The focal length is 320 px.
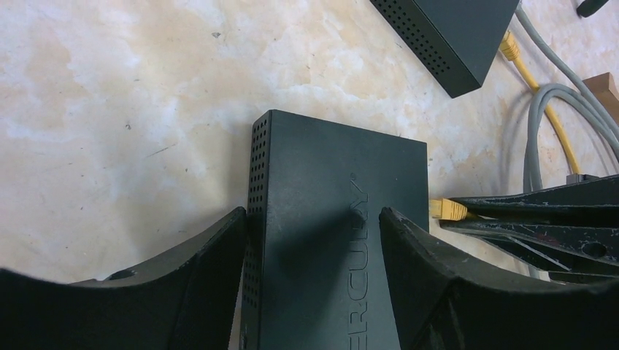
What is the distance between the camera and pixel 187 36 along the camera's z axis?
0.500 feet

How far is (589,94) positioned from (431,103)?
0.773ft

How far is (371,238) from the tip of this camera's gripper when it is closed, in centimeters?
3.2

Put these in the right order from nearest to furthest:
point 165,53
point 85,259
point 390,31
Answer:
1. point 85,259
2. point 165,53
3. point 390,31

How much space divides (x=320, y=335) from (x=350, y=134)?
0.10 meters

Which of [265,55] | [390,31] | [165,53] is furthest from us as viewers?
[390,31]

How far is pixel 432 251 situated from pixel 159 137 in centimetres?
12.2

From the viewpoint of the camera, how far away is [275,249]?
133mm

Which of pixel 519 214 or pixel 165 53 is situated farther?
pixel 519 214

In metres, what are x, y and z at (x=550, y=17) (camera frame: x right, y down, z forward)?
(0.265, -0.178, 0.350)

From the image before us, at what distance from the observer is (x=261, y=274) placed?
0.13m

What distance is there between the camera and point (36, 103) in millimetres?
121

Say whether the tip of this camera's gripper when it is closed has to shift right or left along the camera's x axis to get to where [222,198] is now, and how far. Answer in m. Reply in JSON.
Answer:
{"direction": "left", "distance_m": 0.044}

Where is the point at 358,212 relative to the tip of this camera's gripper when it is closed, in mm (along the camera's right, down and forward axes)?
(22, -1, 7)

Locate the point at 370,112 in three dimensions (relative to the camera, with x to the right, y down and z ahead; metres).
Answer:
(0.036, -0.040, 0.203)

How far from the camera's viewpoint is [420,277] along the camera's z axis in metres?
0.09

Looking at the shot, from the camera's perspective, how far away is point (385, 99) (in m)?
0.21

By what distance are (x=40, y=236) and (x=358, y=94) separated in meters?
0.17

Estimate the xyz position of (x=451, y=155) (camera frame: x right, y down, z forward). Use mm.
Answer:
(103, -15, 236)

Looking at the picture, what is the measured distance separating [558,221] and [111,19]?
0.25 meters

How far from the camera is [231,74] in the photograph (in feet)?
0.53

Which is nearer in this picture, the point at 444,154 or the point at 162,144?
the point at 162,144

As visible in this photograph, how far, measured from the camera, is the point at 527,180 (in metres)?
0.26

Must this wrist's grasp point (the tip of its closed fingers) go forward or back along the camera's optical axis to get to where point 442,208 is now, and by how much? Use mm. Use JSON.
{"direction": "forward", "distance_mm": 50}

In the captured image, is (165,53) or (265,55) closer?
(165,53)

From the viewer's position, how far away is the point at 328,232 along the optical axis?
146 mm

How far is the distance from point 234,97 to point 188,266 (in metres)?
0.10
